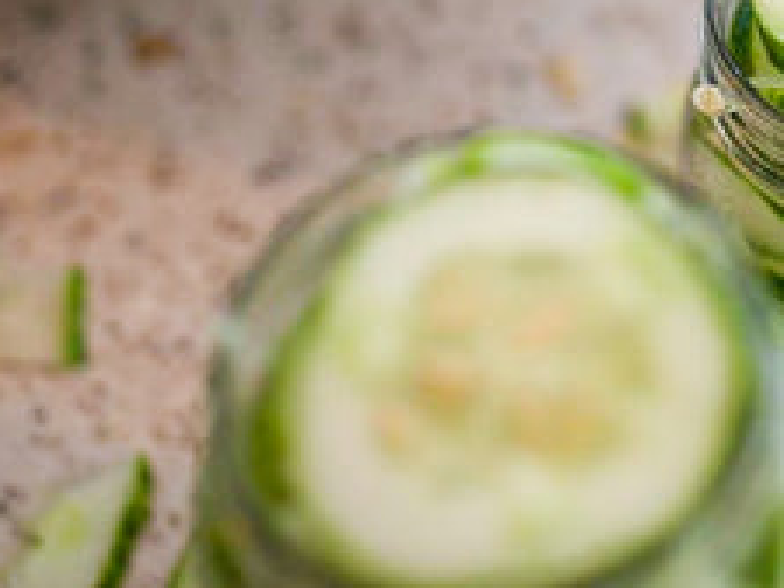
**depth from camera for the sliced cucumber at pixel (x=502, y=386)
Roughly is fine.**
About 42 cm.

**If you stretched a string from the sliced cucumber at pixel (x=502, y=386) straight to the spot at pixel (x=705, y=306), how long would it be? Roughly is fine.**
Approximately 3 cm.

**Tell me the distance between the spot at pixel (x=694, y=512) and the spot at pixel (x=176, y=257). Roughly is fine.**
24 cm

